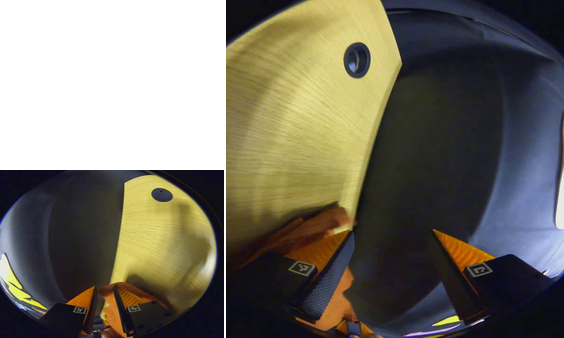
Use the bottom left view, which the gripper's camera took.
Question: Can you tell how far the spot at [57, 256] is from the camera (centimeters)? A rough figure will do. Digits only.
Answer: 15

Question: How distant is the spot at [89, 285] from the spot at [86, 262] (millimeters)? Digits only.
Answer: 106

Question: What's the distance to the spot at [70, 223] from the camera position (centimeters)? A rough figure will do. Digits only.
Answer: 13

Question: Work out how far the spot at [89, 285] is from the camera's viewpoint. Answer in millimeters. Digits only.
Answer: 230

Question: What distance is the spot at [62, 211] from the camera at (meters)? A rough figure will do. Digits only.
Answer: 0.11

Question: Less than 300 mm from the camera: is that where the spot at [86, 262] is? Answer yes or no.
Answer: yes

